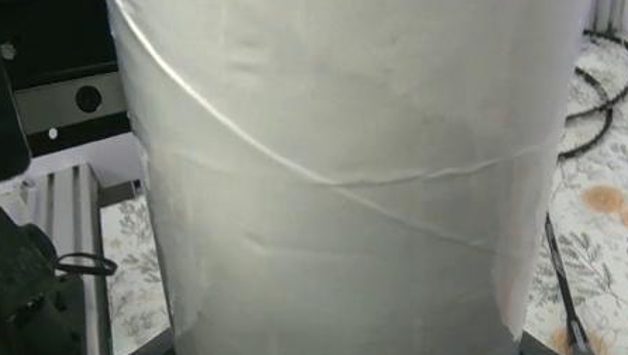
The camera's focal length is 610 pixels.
Depth of the surface at (175, 30) from the viewer?
That's 2.5 inches.
Camera-to-surface at (247, 278) range?
Its depth is about 2.8 inches.
How much more distant from the viewpoint is the surface at (623, 123) than the surface at (266, 164)?
Estimated 22.9 inches.
Do you think the surface at (599, 90) or the surface at (532, 116) is closer to the camera?
Looks like the surface at (532, 116).
How distant is the surface at (354, 326) from the surface at (175, 30)?
About 1.5 inches apart.
At what distance from the camera does the surface at (354, 326) appear?
Maybe 2.8 inches.
